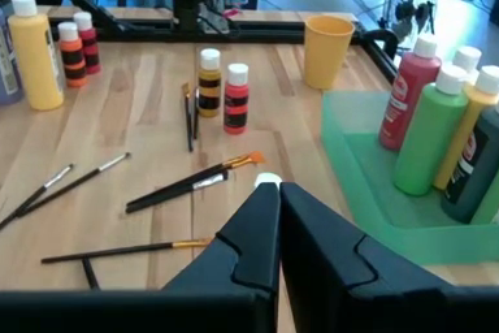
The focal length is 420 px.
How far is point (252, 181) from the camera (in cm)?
52.1
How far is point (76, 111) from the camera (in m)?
0.620
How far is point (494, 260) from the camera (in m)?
0.442
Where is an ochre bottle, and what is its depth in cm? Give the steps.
Pixel: (209, 56)
Endpoints: (209, 48), (209, 116)
Span in pixels = 116 - 48 = 68 px
Physical span ≈ 10.0 cm
Distance = focal length * physical span / span in pixels = 420 * 10.0 / 68 = 61.8 cm
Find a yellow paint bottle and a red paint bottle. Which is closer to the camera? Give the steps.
Yellow paint bottle: at (484, 91), depth ≈ 44.7 cm
Red paint bottle: at (235, 117), depth ≈ 58.2 cm
Compare the depths: 44.7 < 58.2
Closer to the camera: yellow paint bottle
